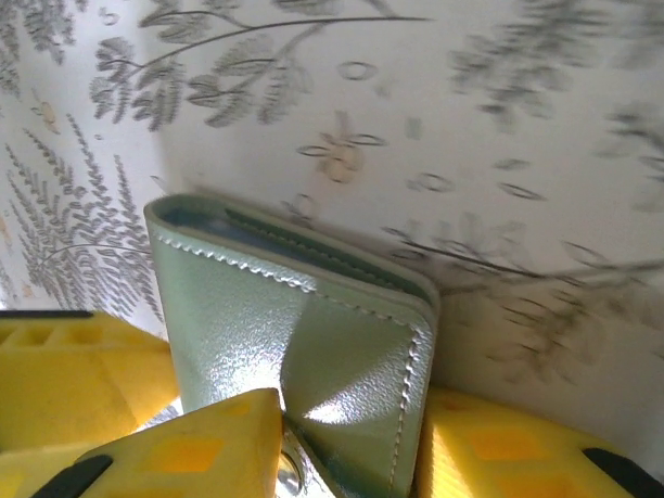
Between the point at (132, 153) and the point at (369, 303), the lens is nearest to the point at (369, 303).
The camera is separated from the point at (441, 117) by 6.7 cm.
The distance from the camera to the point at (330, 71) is 7.6 cm.
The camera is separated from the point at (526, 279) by 6.8 cm.
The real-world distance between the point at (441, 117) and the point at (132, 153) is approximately 9.8 cm.
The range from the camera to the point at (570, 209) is 6.0 cm.
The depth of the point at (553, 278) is 6.5 cm.
